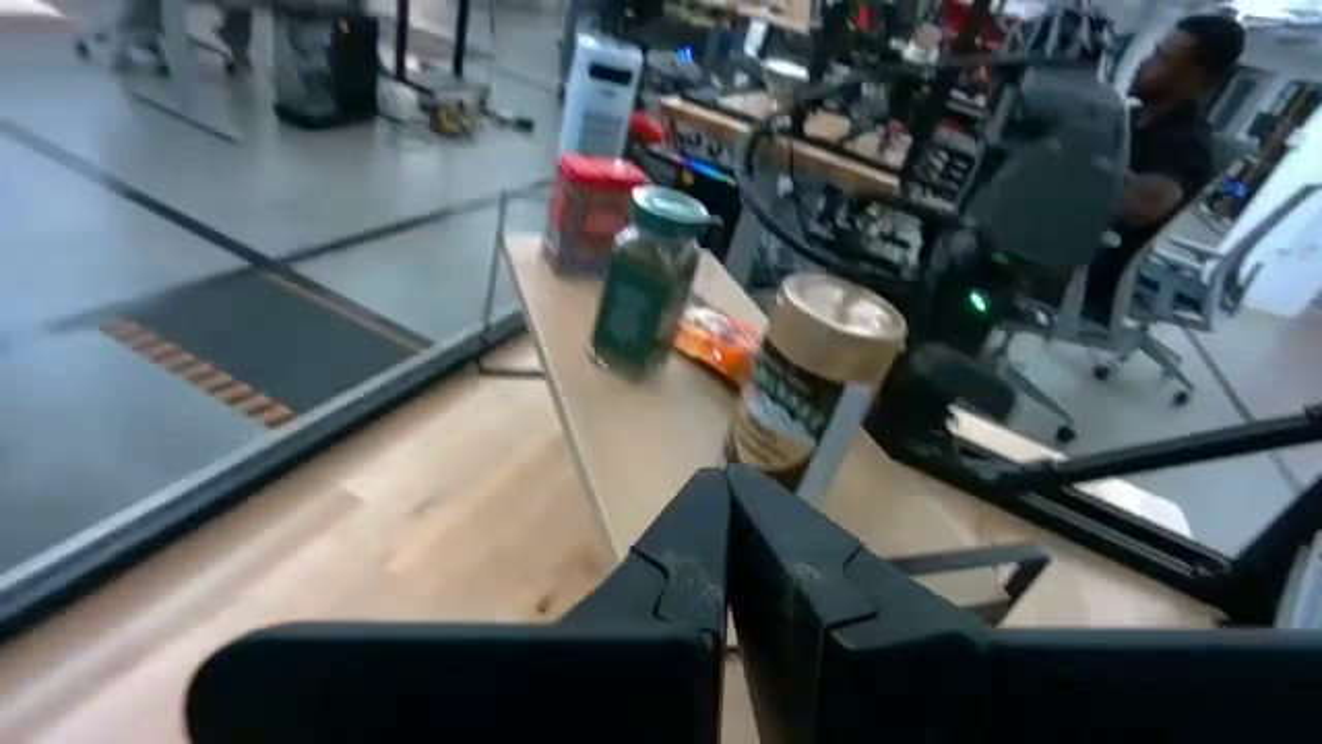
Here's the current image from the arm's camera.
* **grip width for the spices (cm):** 5
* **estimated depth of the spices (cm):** 38
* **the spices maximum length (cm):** 12
